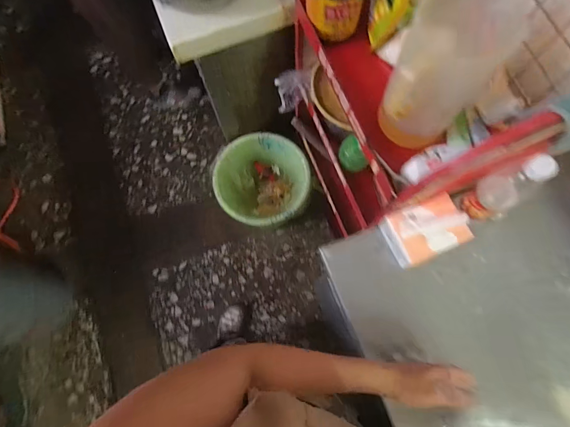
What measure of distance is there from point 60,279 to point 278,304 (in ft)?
2.976

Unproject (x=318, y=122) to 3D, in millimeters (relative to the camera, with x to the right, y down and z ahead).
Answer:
(91, -244, 886)

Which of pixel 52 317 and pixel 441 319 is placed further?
pixel 52 317

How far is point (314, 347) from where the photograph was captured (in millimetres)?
1292

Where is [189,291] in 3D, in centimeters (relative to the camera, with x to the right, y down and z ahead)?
(-39.2, 31.9, 135.4)

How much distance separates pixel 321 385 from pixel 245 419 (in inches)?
7.03

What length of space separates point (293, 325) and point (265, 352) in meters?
0.979

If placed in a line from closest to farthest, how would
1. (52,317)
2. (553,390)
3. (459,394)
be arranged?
(459,394) → (553,390) → (52,317)

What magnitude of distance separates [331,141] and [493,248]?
44.7 cm

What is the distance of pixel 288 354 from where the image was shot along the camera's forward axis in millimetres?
393

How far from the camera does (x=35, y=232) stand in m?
1.385

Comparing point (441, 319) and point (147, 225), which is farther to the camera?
point (147, 225)

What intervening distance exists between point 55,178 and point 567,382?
184.7cm

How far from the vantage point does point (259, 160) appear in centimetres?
127.1

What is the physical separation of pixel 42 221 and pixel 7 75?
34.38 inches

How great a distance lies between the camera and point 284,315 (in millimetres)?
1324

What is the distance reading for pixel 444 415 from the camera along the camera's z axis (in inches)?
20.90

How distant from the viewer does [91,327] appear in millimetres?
1313

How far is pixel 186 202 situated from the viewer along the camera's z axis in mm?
1460

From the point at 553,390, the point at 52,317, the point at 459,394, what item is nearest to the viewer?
the point at 459,394

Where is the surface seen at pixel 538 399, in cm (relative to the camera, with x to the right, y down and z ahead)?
(43.0, 31.5, 55.9)

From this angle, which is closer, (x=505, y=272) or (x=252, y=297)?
(x=505, y=272)

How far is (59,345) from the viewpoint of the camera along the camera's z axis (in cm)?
128.3
